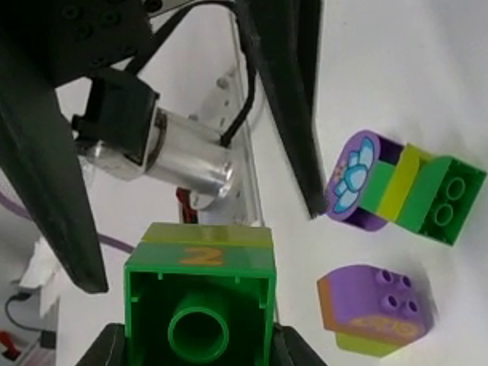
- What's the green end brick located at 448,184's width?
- 1.4in
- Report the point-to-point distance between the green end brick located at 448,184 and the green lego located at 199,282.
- 10.2in
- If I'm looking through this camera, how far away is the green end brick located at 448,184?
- 13.9in
